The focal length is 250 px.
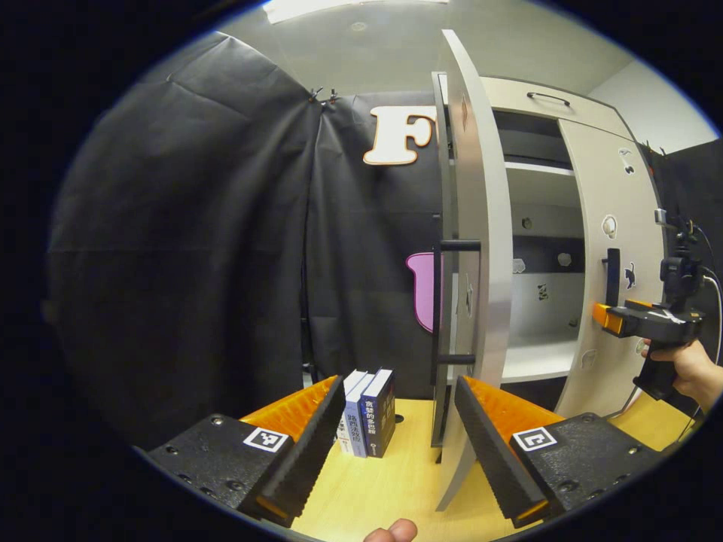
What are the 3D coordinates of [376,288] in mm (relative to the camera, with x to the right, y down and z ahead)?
(45, 63, 754)

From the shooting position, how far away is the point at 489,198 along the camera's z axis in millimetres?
120

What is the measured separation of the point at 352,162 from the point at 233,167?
0.433 metres

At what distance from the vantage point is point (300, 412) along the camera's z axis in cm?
9.7

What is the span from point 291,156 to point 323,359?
0.724 m

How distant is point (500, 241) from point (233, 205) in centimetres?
52.8

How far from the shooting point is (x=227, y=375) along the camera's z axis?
18.38 inches

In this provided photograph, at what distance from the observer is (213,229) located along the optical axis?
431 millimetres

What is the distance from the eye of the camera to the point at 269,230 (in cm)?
59.3

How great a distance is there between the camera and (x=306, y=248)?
72.5 cm

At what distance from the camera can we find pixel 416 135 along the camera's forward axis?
0.683m

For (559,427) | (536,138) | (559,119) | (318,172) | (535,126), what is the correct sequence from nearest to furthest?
(559,427) → (559,119) → (535,126) → (536,138) → (318,172)

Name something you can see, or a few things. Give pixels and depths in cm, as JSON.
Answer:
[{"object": "open cabinet", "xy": [540, 226], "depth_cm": 52.3}]

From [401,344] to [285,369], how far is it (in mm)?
381

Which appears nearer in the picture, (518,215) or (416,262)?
(518,215)

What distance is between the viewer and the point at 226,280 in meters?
0.475

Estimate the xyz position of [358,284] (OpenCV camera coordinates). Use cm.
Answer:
(-1.2, 4.7, 76.3)

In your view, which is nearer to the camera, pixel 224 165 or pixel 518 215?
pixel 224 165
